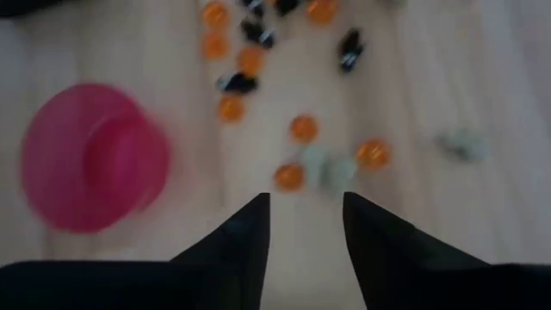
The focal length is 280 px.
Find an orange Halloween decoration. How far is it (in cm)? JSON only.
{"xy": [374, 151], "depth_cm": 22.3}
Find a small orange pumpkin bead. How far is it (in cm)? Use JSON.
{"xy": [305, 130], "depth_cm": 23.8}
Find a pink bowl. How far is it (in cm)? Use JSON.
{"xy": [96, 154], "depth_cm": 26.2}
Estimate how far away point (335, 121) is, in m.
0.23
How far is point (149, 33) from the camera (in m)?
0.27
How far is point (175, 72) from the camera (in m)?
0.26
